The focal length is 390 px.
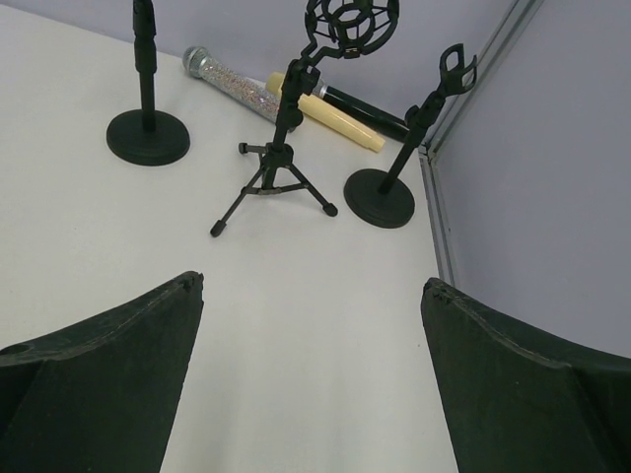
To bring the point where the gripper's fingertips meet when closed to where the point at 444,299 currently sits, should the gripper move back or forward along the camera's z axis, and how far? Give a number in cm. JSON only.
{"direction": "back", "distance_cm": 2.7}

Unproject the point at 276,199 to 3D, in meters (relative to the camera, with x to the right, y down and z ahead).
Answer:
(-0.057, -0.051, 0.544)

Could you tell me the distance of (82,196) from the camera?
457mm

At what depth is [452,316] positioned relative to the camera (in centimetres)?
11.4

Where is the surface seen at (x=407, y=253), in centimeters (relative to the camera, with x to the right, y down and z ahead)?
(12.9, 2.5, 55.1)

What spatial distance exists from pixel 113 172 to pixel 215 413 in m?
0.33

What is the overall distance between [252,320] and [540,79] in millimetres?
502

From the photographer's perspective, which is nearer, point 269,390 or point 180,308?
point 180,308

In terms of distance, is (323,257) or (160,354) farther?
(323,257)

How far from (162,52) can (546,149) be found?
0.64 metres

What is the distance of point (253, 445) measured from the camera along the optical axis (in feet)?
1.14

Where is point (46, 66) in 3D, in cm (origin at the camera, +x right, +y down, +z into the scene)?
(-41.1, -25.9, 58.2)

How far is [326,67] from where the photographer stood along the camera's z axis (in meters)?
0.70

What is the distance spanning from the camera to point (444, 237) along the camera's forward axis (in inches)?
24.00

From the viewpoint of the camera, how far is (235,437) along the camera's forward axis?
1.140 feet

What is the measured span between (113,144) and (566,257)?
1.869 feet

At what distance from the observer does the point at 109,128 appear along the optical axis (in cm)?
52.2

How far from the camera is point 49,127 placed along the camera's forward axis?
1.671 ft

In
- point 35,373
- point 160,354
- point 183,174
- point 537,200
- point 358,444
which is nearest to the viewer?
point 35,373

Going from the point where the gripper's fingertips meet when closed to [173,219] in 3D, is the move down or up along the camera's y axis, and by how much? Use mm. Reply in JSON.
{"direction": "up", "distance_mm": 39}

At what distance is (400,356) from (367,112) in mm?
442

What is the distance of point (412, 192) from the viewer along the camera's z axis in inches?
25.35

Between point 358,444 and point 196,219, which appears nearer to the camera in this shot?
point 358,444

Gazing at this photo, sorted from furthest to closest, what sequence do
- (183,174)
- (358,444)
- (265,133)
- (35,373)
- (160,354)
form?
(265,133)
(183,174)
(358,444)
(160,354)
(35,373)

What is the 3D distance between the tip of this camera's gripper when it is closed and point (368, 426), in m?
0.30

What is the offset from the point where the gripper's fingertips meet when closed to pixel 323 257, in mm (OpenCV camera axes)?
(12, 10, 355)
